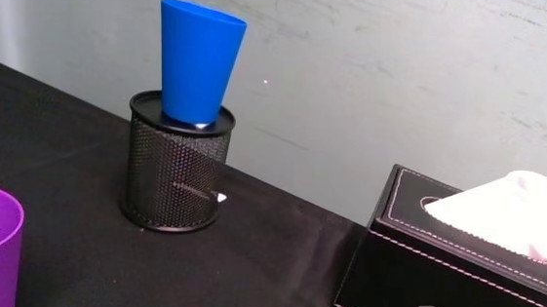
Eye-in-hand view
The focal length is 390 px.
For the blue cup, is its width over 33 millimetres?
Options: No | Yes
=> Yes
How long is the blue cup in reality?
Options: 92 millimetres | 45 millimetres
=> 92 millimetres
